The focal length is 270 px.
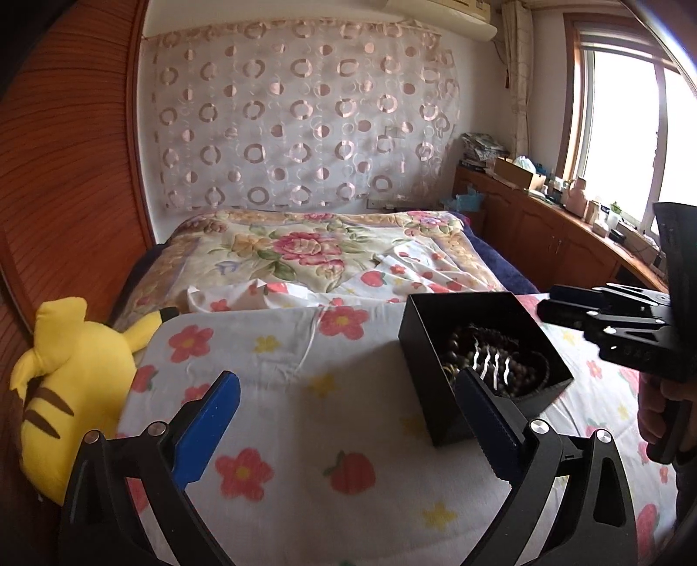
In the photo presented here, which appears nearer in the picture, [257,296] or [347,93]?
[257,296]

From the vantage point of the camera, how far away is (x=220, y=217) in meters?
1.080

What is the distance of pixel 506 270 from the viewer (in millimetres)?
971

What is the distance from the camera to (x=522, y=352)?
0.231 m

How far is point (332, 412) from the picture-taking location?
0.204m

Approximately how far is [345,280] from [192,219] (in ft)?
2.731

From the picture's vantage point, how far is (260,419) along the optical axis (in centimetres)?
19.3

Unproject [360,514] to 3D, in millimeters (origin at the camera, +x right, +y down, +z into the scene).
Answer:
(8, 148, 137)

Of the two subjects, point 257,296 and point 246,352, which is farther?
point 257,296

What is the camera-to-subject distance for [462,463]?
0.167 meters

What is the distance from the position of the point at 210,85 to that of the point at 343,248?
5.092ft

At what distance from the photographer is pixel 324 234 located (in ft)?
3.613

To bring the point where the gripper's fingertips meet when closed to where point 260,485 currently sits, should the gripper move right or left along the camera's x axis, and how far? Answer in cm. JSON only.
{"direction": "left", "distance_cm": 6.2}

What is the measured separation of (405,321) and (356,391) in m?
0.081

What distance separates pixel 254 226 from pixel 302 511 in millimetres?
1127

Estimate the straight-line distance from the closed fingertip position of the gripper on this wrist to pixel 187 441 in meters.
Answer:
0.084

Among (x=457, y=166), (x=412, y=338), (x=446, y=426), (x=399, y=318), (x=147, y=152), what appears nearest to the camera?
(x=446, y=426)

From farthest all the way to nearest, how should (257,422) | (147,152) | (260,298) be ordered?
(147,152)
(260,298)
(257,422)

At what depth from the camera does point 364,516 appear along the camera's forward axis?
136mm

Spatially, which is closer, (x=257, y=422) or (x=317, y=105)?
(x=257, y=422)

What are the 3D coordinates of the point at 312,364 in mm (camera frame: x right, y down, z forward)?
(-34, 63, 244)

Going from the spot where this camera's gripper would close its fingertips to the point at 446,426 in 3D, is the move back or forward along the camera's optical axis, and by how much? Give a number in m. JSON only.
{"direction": "forward", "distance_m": 0.031}

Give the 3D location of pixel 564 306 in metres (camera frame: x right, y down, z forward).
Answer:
(0.159, 0.008, 0.150)

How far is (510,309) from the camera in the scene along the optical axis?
0.828 ft

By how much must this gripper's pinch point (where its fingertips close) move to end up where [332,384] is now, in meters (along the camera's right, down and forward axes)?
(-0.014, 0.042, 0.097)

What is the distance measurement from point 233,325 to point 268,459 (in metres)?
0.156

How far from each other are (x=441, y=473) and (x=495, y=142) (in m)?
2.424
